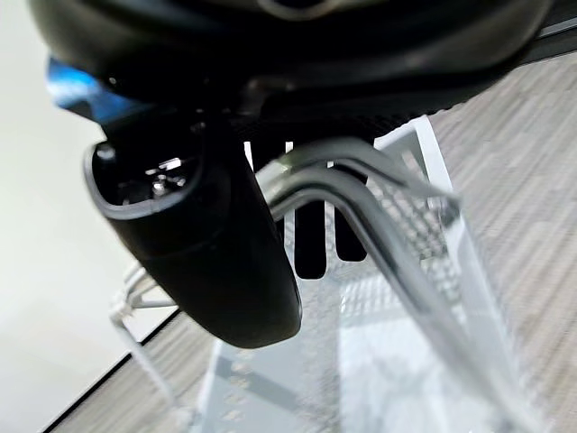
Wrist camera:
Q1. If I'm looking through this camera, how far away is pixel (479, 365)? Use cm.
A1. 12.1

Q2. Q: distance between pixel (30, 251) and pixel (552, 242)? Use cm.
A2. 214.4

Q3. Which is nearest the camera out of pixel (229, 305) and pixel (527, 194)?
A3. pixel (229, 305)

Q4. Of the two, pixel (30, 251) and pixel (552, 242), which one is farther back?
A4. pixel (30, 251)

Q5. the depth at pixel (244, 334)? Use cm.
A5. 7.2

Q6. What's the length of the vector from pixel (527, 194) to pixel (479, 365)? Use cm.
A6. 111.6

